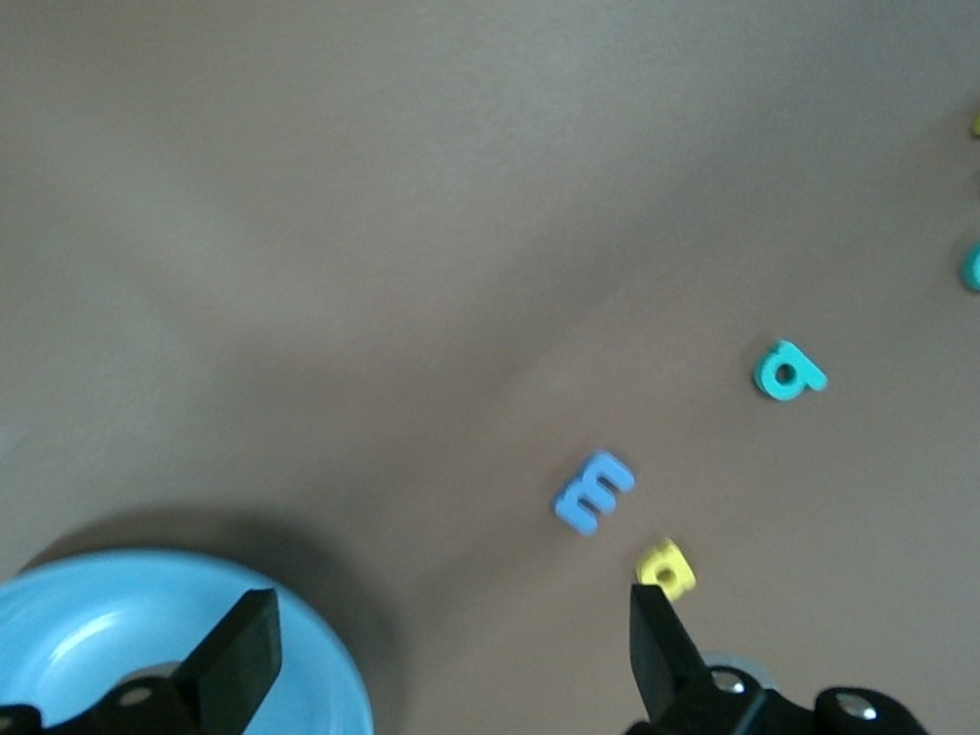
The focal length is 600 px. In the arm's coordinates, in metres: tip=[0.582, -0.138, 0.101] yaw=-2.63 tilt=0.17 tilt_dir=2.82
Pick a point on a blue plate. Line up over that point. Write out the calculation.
Blue plate: pixel (92, 628)
Going straight down, the gripper lands at: (443, 458)
Error right in the picture: about -0.160 m
Error up in the picture: about -0.068 m
Picture right, in the arm's axes = (cos(yaw), sin(yaw)) = (cos(-2.63), sin(-2.63)) = (-0.872, -0.490)
Picture up, in the arm's axes = (-sin(yaw), cos(yaw)) = (0.490, -0.872)
Move = error right * picture right + error up * picture up = -0.160 * (-0.872, -0.490) + (-0.068) * (0.490, -0.872) = (0.106, 0.138) m
New position = tip + move = (0.582, -0.138) + (0.106, 0.138) = (0.688, 0.000) m
Length of the move = sqrt(0.106^2 + 0.138^2) = 0.174 m
Lined up to begin with (within 0.02 m)? 0.174 >= 0.02, so no
